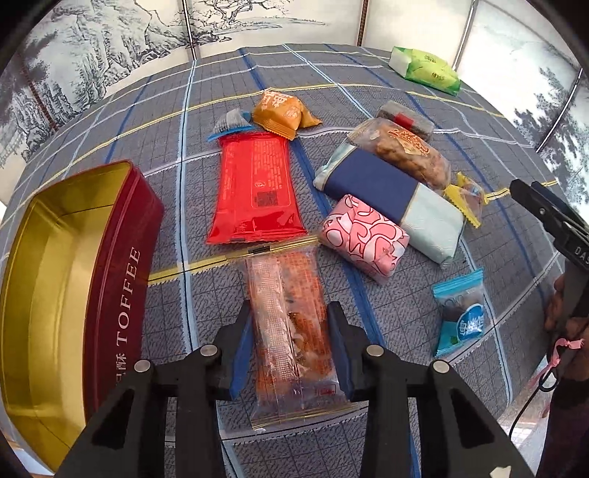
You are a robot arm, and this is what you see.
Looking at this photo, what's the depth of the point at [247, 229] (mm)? 152 millimeters
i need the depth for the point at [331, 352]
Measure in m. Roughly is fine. 0.10 meters
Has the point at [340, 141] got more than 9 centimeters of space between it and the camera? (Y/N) Y
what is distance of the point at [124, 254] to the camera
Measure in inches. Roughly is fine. 4 inches
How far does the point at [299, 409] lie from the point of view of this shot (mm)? 85 millimeters
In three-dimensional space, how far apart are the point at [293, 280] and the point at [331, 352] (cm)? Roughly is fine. 4 centimeters
